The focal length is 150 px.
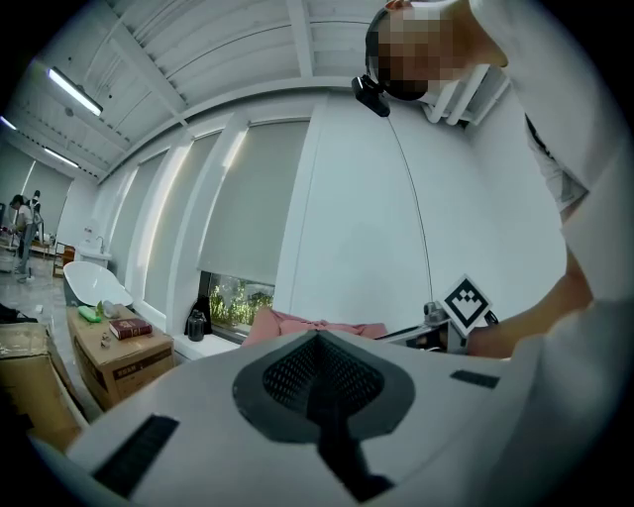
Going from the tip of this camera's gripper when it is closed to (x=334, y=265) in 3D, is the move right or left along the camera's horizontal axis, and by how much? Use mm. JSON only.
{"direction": "right", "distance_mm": 94}

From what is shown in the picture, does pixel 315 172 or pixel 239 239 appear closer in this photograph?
pixel 315 172

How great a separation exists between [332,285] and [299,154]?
110.1 cm

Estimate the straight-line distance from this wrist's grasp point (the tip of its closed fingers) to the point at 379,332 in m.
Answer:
0.72

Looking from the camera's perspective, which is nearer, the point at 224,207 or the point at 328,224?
the point at 328,224

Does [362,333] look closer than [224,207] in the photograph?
Yes

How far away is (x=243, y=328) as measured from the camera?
1.13 m

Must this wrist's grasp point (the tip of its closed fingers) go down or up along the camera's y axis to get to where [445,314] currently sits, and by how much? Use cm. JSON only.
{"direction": "down", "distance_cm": 3.6}

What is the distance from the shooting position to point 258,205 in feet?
3.57

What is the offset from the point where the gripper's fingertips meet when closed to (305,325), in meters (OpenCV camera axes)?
(-0.055, 0.308, 0.591)

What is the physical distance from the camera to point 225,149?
3.679 feet

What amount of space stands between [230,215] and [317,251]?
0.82 metres

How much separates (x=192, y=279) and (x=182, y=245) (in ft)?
0.99

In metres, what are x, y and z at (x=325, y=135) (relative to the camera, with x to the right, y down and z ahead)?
(0.079, -0.900, 0.962)

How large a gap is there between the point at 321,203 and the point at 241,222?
0.65m

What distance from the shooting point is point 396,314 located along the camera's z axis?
702 mm

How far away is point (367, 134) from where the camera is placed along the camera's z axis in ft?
3.05

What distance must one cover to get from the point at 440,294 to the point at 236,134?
2.17m

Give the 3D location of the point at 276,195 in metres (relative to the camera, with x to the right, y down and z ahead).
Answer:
(-0.292, -0.441, 1.083)

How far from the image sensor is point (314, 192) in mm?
875

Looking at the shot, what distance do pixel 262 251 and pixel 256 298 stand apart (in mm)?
435

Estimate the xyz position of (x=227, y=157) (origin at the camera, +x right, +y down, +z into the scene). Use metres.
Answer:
(-0.847, -0.922, 1.178)

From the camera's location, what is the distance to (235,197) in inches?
44.66

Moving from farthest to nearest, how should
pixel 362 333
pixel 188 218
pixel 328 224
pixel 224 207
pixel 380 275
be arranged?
pixel 224 207, pixel 188 218, pixel 328 224, pixel 380 275, pixel 362 333

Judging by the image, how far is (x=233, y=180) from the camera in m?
1.18

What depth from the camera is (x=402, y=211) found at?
794mm

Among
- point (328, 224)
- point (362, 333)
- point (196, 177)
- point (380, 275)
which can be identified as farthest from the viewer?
point (196, 177)
